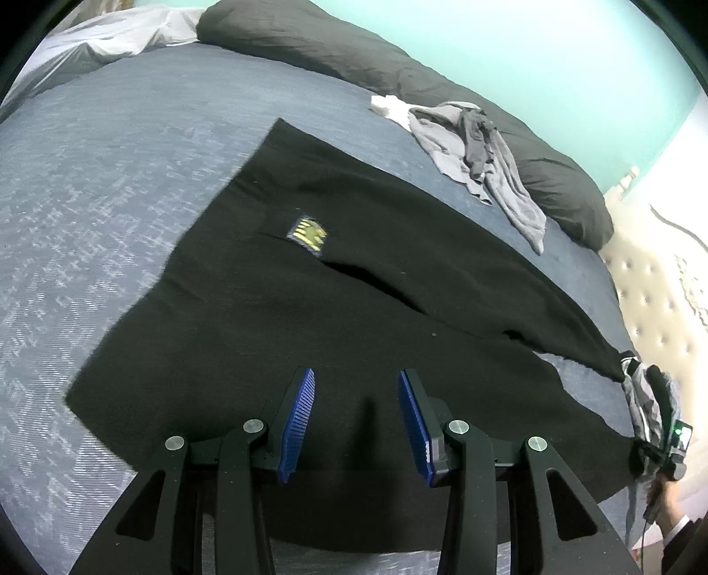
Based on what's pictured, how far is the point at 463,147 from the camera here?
0.549m

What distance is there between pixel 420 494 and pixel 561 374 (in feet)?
1.086

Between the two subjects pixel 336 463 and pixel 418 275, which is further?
pixel 418 275

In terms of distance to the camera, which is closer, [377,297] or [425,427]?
[425,427]

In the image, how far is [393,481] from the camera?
5.30 inches

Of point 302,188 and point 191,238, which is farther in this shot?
point 302,188

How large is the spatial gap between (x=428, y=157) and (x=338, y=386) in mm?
520

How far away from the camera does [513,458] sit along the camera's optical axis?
2.44 inches

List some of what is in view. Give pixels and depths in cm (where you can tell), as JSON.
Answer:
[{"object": "dark pillow", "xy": [332, 44]}, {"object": "black garment", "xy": [354, 288], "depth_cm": 19.7}]

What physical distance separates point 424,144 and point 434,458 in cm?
61.4

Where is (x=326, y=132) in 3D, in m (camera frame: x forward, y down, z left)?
(0.366, -0.260, 0.046)

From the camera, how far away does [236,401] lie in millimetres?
122

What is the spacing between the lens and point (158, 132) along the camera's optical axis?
212 mm

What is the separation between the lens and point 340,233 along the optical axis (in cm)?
21.7

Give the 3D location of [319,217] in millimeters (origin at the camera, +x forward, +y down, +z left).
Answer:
(215, -67, 30)

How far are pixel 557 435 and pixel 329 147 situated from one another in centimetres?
43.5

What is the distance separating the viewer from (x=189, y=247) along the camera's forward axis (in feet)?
0.486

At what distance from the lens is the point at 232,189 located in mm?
180
